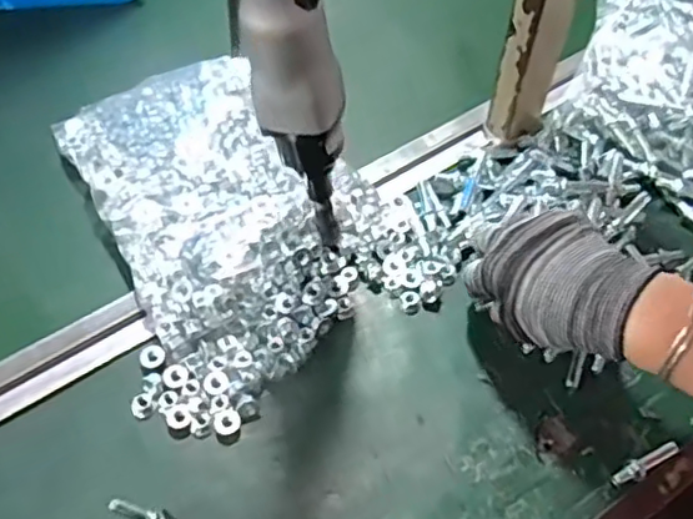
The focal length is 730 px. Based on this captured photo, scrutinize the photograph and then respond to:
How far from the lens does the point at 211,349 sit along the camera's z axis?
503 mm

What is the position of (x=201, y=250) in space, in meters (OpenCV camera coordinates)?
(-0.102, -0.007, 0.512)

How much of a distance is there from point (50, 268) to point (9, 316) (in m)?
0.047

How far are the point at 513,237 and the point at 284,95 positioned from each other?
0.557 feet

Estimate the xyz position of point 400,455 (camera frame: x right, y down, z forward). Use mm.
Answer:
(35, 129, 474)

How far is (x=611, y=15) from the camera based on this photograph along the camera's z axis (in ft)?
2.149

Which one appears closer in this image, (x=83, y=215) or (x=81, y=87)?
(x=83, y=215)

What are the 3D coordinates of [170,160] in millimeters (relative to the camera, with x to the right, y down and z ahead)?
(-136, -77, 563)

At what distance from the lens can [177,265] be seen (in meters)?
0.509

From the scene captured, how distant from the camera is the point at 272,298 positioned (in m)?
0.521

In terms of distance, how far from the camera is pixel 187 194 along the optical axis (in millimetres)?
540

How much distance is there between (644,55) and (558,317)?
0.310 m

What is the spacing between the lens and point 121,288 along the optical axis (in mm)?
548

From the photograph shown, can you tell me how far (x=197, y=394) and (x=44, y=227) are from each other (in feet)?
0.667

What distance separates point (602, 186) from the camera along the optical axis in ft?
1.841

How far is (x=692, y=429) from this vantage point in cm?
48.3

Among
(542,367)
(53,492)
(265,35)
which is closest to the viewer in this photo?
(265,35)

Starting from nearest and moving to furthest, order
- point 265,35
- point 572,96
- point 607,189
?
1. point 265,35
2. point 607,189
3. point 572,96

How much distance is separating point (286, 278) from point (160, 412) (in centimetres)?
12.6

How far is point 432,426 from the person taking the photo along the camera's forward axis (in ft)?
1.591

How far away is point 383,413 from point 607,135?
30.3cm

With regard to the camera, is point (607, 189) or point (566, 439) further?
point (607, 189)

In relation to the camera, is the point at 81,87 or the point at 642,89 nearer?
the point at 642,89
